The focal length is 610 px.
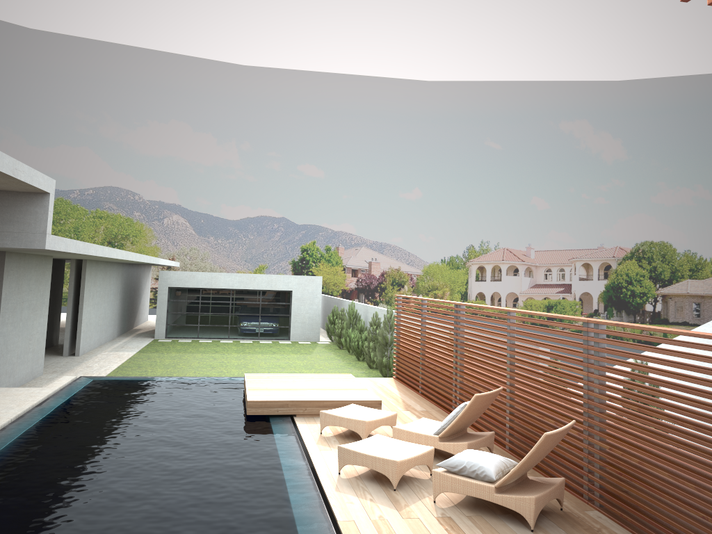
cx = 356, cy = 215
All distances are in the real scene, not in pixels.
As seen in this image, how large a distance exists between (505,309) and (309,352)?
49.9 feet

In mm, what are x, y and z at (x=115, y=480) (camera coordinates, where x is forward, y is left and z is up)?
(6048, 2365, -2612)

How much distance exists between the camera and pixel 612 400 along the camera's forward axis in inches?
218

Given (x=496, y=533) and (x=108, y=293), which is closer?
(x=496, y=533)

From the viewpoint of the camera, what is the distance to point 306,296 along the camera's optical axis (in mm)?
26437

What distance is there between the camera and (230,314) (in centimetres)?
2586

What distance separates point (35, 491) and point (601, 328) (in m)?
5.50

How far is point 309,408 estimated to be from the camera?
905cm

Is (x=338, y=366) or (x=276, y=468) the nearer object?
(x=276, y=468)

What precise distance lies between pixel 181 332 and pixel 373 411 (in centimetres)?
1879

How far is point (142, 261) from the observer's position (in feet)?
68.1

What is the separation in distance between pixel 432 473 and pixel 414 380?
5.76 m

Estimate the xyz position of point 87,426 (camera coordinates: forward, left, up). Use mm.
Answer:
(8084, 3536, -2778)

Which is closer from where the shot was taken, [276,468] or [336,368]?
[276,468]

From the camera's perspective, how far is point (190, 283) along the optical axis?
25552 millimetres

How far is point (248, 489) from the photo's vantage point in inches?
233

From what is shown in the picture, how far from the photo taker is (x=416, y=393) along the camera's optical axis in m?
11.2

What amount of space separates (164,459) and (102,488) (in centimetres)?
100

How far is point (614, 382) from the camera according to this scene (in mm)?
5523

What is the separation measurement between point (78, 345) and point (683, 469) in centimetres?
1822

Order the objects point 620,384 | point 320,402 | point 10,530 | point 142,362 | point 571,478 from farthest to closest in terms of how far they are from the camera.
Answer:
point 142,362 > point 320,402 > point 571,478 > point 620,384 > point 10,530

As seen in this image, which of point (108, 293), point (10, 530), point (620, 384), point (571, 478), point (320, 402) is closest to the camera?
point (10, 530)

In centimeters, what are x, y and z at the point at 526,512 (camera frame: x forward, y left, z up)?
(518, -143, -250)
